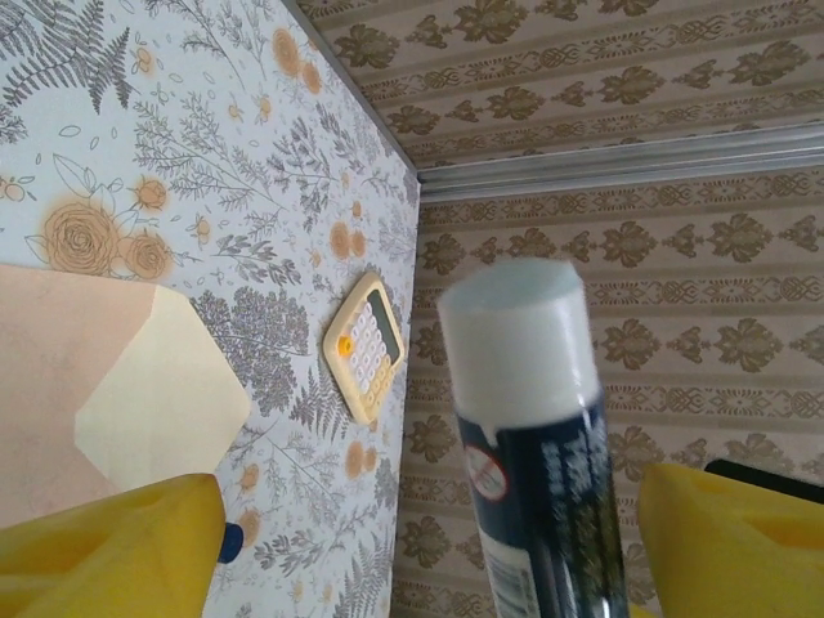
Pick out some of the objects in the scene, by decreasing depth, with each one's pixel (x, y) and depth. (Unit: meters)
1. yellow calculator: [362, 344], 0.521 m
2. beige paper envelope: [108, 386], 0.279 m

